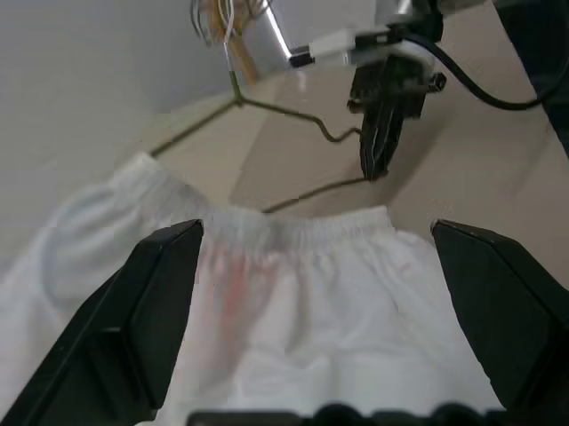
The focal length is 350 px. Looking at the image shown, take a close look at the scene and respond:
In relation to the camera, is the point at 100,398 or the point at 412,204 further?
the point at 412,204

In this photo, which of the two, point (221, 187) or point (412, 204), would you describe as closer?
point (412, 204)

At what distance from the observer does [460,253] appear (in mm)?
91

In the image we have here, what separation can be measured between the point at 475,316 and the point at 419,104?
0.271 metres

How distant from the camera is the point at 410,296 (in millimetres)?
263

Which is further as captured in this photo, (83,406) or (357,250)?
(357,250)

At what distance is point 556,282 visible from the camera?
6.8 cm

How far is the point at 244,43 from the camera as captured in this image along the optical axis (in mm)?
767

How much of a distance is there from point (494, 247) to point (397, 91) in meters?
0.254

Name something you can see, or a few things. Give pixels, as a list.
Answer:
- waistband [293,236]

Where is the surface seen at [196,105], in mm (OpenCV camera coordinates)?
(-214, -256, 825)

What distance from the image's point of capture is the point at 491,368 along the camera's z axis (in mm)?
77

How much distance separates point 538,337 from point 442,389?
7.06 inches

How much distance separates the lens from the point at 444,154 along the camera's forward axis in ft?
1.217

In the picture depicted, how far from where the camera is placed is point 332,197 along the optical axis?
395mm

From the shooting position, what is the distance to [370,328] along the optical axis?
0.260 m

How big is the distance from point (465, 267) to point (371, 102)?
250 mm

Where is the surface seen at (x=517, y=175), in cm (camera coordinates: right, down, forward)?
(21.1, -3.5, 31.7)
